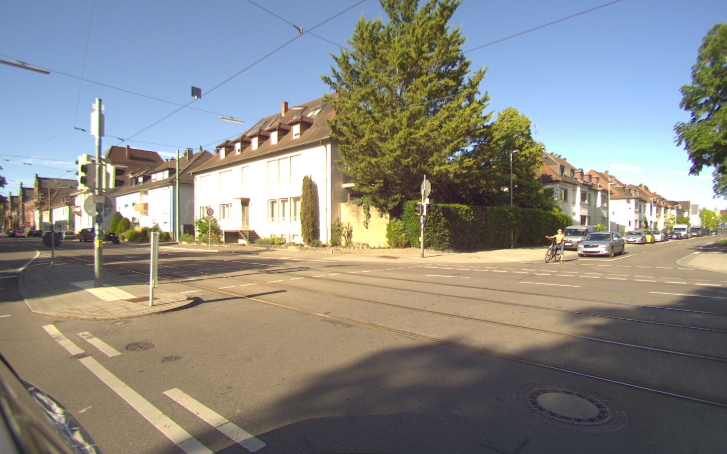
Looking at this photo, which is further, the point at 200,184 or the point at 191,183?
the point at 191,183

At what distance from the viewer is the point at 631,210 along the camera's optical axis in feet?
220

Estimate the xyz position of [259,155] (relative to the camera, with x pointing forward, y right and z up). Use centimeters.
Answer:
(3136, -813, 568)

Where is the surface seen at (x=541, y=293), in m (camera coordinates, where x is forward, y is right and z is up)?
(8.69, 4.21, -1.51)

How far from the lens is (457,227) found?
73.5 ft

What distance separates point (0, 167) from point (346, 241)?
38.7 metres

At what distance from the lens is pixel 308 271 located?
1352 centimetres

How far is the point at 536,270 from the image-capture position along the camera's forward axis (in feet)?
48.8

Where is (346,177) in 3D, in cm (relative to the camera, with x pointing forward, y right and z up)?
(2668, -79, 331)

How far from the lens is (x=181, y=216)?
46472 millimetres

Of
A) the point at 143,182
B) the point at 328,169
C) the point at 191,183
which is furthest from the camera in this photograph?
the point at 143,182

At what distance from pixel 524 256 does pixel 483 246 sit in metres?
2.98

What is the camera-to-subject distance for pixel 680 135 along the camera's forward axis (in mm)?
19705

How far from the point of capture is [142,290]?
8979mm

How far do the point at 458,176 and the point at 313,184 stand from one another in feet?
33.2

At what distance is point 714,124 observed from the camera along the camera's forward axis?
1904 centimetres

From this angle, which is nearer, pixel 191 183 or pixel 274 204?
pixel 274 204

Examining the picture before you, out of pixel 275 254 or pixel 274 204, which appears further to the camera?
pixel 274 204

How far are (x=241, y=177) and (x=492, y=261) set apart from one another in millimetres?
23735

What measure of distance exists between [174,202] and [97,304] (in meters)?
42.2

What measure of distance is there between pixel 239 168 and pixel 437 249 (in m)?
21.0

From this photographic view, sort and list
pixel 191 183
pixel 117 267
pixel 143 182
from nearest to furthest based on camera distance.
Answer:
1. pixel 117 267
2. pixel 191 183
3. pixel 143 182

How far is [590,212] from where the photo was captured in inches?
2045
